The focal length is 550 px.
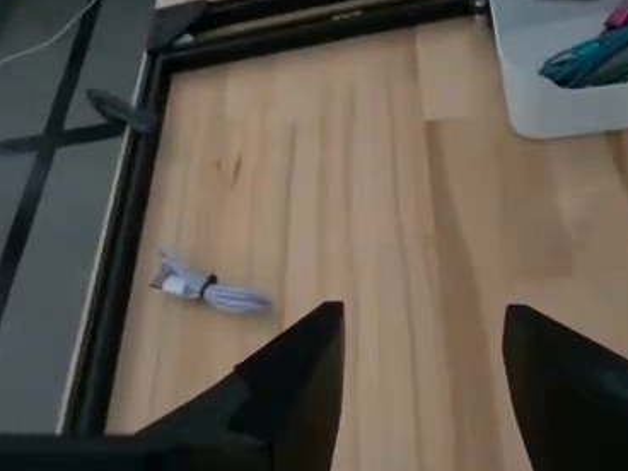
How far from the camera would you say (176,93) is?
1.859 ft

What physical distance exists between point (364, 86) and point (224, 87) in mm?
142

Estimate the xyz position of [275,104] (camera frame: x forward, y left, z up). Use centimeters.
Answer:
(51.7, 3.4, 12.0)

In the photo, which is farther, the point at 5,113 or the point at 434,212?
the point at 5,113

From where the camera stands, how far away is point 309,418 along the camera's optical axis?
2.89 inches

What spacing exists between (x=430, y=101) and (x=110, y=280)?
11.82 inches

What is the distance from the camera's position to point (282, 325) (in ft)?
1.339

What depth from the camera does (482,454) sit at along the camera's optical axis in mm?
323

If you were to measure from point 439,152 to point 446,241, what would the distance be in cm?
8.1

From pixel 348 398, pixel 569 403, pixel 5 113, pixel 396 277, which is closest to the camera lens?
pixel 569 403

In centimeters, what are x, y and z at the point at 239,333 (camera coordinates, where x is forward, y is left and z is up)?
(41.6, 5.3, -7.2)

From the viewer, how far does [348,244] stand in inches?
16.64

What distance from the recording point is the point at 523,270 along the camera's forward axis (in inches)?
14.52

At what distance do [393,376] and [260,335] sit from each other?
104 mm

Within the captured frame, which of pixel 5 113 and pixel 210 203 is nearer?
pixel 210 203

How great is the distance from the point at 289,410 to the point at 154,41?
58.0cm

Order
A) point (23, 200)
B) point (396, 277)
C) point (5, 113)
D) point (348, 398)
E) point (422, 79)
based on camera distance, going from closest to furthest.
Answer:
point (348, 398), point (396, 277), point (422, 79), point (23, 200), point (5, 113)

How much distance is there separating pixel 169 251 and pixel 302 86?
0.193 meters

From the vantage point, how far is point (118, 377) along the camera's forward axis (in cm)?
43.0

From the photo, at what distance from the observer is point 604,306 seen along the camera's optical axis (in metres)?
0.340

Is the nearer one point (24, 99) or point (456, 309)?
point (456, 309)

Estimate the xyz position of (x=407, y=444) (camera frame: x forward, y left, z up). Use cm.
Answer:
(34.1, -5.9, -13.1)

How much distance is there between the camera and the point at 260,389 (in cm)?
7.0
